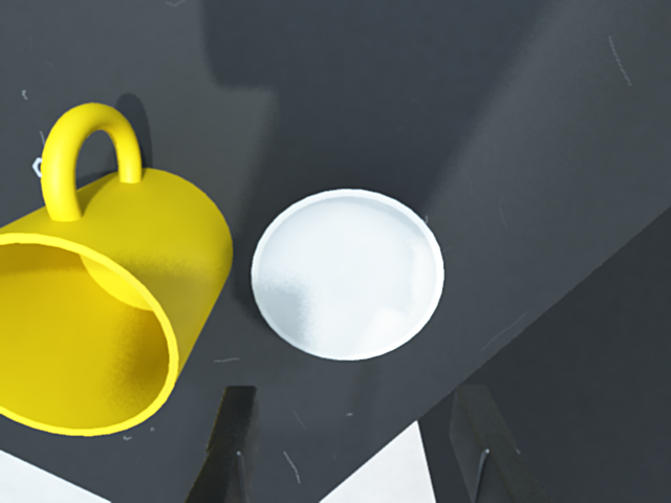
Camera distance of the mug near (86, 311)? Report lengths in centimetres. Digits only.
22.9

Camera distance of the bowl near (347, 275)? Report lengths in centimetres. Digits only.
24.5

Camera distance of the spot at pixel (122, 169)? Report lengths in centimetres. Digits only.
19.7

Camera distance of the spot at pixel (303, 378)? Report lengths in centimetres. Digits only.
28.0

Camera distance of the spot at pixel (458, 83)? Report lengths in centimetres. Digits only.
20.8

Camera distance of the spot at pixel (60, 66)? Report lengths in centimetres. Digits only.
20.4

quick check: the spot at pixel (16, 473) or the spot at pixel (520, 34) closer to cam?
spot at pixel (520, 34)

